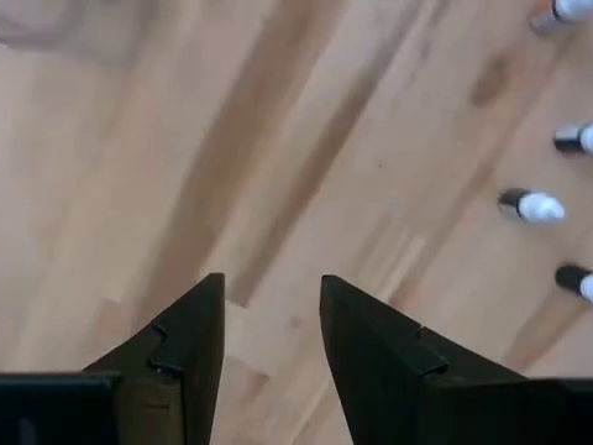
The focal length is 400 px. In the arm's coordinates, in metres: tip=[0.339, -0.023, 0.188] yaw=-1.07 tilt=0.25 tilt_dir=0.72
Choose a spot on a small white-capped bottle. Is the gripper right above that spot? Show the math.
Small white-capped bottle: at (529, 204)
Spot straight below the gripper: (272, 226)
Offset right in the image: about 0.158 m
Offset up in the image: about 0.017 m
Image right, in the arm's axes = (cos(yaw), sin(yaw)) = (cos(-1.07), sin(-1.07)) = (0.480, -0.877)
Image up, in the arm's axes = (-sin(yaw), cos(yaw)) = (0.877, 0.480)
Move = offset right * image right + offset up * image up = 0.158 * (0.480, -0.877) + 0.017 * (0.877, 0.480) = (0.091, -0.130) m
Target = tip + move = (0.339, -0.023) + (0.091, -0.130) = (0.430, -0.153) m
Distance to move = sqrt(0.091^2 + (-0.130)^2) = 0.159 m
Lined up (within 0.02 m)? 0.159 >= 0.02, so no
